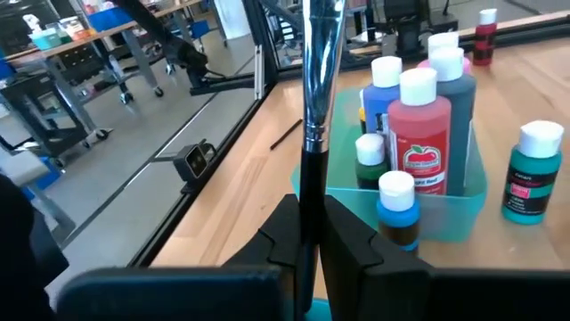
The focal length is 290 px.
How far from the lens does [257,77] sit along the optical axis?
0.763m

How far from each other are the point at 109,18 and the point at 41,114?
4.597ft

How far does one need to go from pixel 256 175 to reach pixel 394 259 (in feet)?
1.333

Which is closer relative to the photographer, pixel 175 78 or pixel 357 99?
pixel 357 99

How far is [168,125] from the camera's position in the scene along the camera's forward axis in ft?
10.512

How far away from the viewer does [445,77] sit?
25.3 cm

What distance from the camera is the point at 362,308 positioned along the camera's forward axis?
63mm

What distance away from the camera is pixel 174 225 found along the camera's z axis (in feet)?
1.379

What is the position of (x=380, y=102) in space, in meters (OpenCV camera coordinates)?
(0.093, -0.053, 0.277)

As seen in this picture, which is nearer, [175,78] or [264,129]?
[264,129]

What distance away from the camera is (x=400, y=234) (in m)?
0.242

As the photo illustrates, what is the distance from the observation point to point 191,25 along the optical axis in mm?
5169

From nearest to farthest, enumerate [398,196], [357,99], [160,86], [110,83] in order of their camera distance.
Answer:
[398,196], [357,99], [110,83], [160,86]

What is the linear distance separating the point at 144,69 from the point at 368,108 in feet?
14.841

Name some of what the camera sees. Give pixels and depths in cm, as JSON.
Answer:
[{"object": "teal bin", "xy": [463, 212], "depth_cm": 25.1}, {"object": "teal bottle", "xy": [531, 174], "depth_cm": 24.8}, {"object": "red bottle", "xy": [419, 134], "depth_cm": 23.5}, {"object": "dark-handled brush", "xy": [313, 107], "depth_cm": 8.2}]

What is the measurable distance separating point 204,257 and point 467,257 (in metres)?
0.280

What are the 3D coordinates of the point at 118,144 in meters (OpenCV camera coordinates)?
(-1.801, -0.158, 3.133)

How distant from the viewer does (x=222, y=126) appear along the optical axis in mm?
2818
